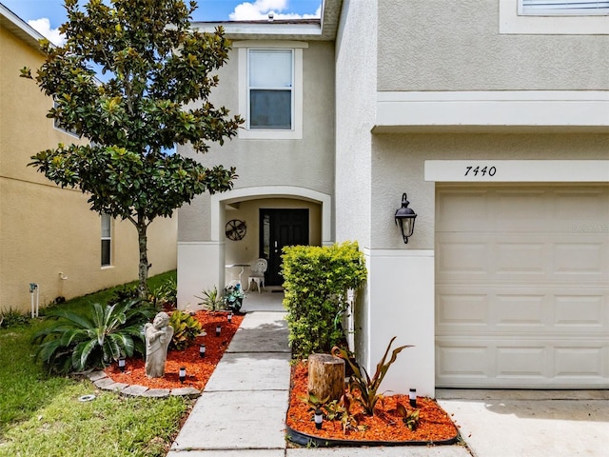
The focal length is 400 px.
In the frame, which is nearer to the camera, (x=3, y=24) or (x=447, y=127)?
(x=447, y=127)

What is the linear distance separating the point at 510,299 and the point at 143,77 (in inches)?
282

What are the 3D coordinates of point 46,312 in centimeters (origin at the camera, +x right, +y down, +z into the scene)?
(-635, 207, 985)

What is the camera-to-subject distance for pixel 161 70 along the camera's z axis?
7609mm

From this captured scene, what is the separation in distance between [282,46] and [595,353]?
8781 mm

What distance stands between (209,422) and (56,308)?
787 centimetres

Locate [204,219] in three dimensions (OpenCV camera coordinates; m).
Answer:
(-2.45, -0.22, 9.79)

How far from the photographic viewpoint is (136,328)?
6.46 m

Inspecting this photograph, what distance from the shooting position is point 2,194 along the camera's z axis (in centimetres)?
880

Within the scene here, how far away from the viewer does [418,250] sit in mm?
4914

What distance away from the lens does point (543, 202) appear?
525cm

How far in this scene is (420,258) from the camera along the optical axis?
4914mm

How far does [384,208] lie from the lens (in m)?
4.92

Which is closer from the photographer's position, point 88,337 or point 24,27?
point 88,337

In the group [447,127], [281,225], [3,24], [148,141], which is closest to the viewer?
[447,127]

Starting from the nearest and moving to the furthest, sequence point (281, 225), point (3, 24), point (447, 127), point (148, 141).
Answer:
point (447, 127), point (148, 141), point (3, 24), point (281, 225)

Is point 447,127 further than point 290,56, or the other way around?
point 290,56

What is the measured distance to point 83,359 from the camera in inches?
222

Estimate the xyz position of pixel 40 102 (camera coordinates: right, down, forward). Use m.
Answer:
(-6.68, -3.19, 10.15)

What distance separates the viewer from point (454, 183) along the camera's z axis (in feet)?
16.4

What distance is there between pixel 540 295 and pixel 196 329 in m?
5.46

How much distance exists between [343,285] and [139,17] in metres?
6.07

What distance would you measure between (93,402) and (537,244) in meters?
5.92
